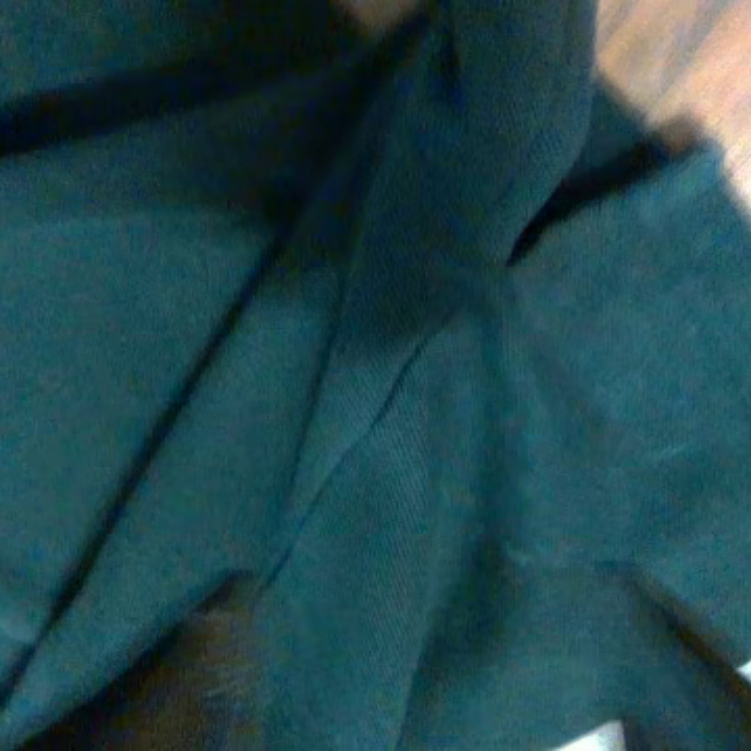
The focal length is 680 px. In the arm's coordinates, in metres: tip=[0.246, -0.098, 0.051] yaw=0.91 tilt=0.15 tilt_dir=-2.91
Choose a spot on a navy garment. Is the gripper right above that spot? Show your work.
Navy garment: at (226, 322)
Spot straight below the gripper: (454, 435)
Offset right in the picture ≈ -0.052 m
Offset up in the picture ≈ 0.024 m
Picture right, in the arm's axes = (cos(yaw), sin(yaw)) = (cos(0.91), sin(0.91)) = (0.614, 0.790)
Picture up, in the arm's axes = (-sin(yaw), cos(yaw)) = (-0.790, 0.614)
Move = offset right × picture right + offset up × picture up = -0.052 × (0.614, 0.790) + 0.024 × (-0.790, 0.614) = (-0.051, -0.026) m
New position = tip + move = (0.246, -0.098) + (-0.051, -0.026) = (0.195, -0.124) m
Distance to move = √((-0.051)² + (-0.026)²) = 0.057 m
Lined up (within 0.02 m)? 0.057 ≥ 0.02, so no
